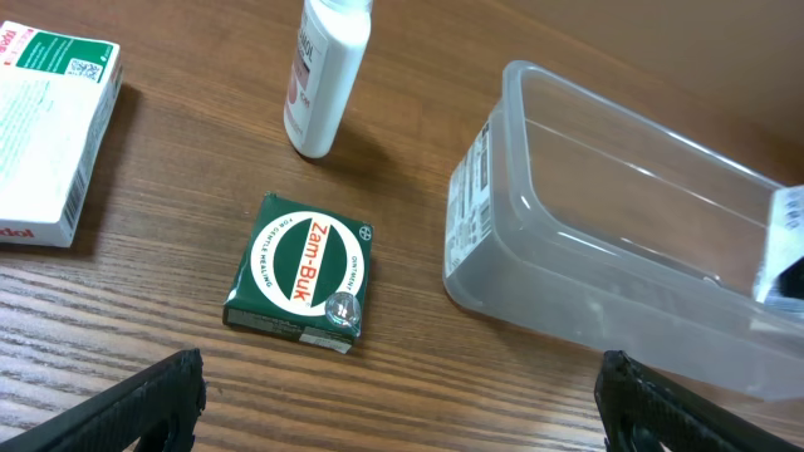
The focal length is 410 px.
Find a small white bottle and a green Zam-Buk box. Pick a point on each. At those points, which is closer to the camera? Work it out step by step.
Small white bottle: pixel (324, 82), depth ≈ 21.9 cm
Green Zam-Buk box: pixel (297, 295), depth ≈ 18.8 cm
Depths: 18.8 < 21.9
Closer: green Zam-Buk box
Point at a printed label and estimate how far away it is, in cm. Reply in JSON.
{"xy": [310, 49], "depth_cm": 20.9}
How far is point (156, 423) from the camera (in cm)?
7.8
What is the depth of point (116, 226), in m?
0.199
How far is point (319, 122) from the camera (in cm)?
24.4
